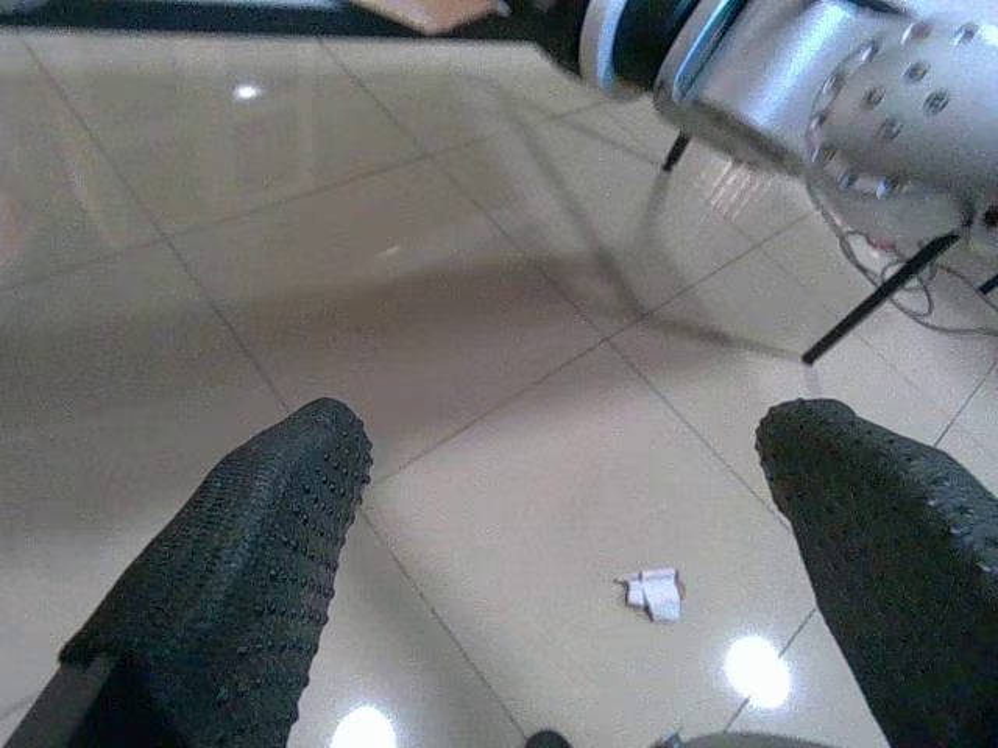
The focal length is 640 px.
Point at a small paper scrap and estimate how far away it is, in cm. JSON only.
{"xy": [652, 588], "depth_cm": 82.2}
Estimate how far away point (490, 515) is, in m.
0.835
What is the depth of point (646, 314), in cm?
107.9
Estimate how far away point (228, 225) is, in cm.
95.2
